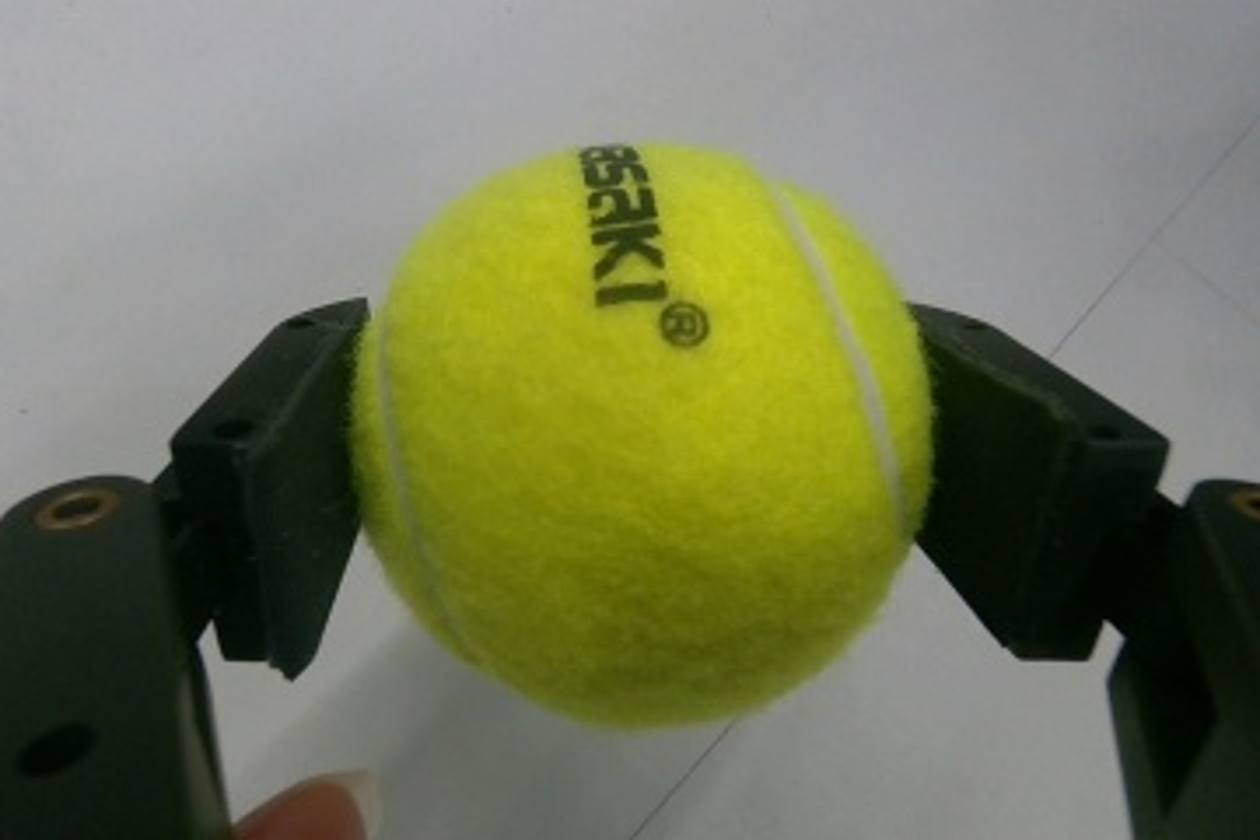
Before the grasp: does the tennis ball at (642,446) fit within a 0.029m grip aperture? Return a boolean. False
